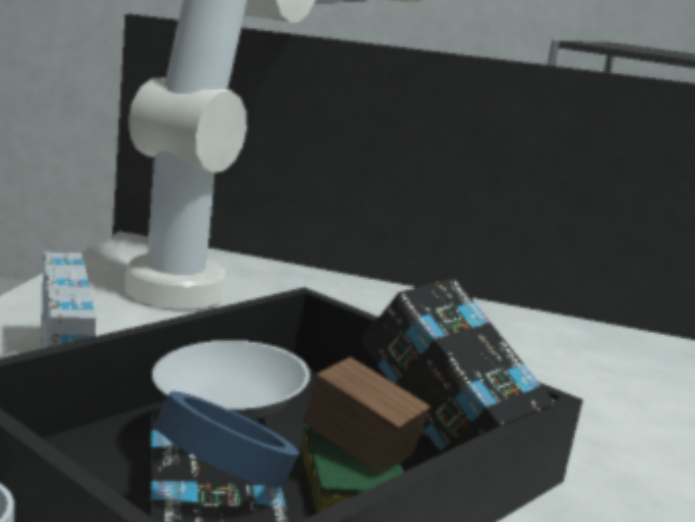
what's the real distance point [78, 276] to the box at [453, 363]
approx 0.354 metres
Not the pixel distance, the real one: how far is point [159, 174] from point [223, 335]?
Roughly 0.255 metres in a straight line.
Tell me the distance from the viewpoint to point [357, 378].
The camera is 0.735 metres from point [357, 378].
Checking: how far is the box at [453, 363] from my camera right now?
It's roughly 0.737 metres from the lens.
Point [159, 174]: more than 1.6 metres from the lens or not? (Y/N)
N
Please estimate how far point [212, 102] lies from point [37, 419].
Straight line: 0.411 metres.
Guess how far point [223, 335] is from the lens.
The camera is 0.869 metres from point [223, 335].
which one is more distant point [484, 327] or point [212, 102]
My answer is point [212, 102].
